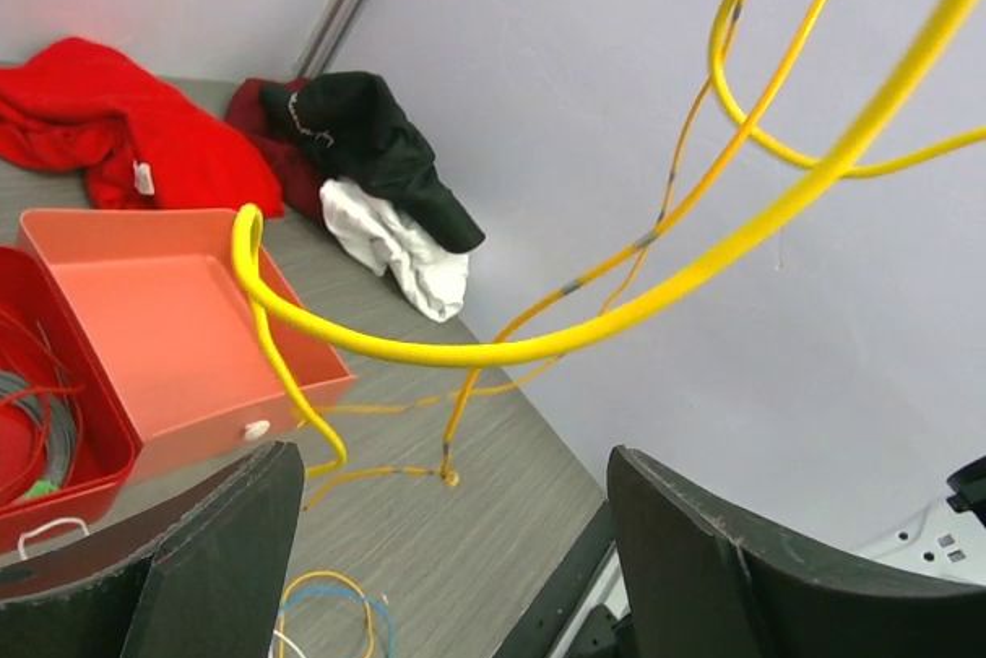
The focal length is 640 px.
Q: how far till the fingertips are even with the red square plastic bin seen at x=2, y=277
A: 9.8 inches.
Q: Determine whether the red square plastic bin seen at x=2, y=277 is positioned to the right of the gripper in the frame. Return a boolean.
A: False
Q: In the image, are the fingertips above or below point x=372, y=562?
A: Above.
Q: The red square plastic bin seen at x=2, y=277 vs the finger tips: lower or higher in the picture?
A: Higher.
